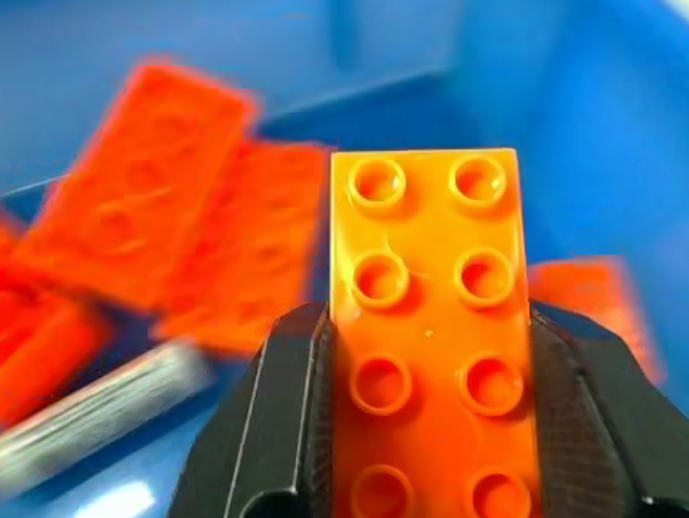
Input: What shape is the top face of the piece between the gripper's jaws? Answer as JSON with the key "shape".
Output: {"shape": "rectangle"}
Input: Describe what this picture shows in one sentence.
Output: A dark gripper holds an orange toy brick with round studs above a blue surface, where blurry red-orange pieces and a silvery-grey bar are lying.
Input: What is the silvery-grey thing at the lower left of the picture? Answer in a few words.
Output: A blurry, silvery-grey bar
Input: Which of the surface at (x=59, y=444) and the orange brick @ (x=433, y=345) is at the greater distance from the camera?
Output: The surface at (x=59, y=444)
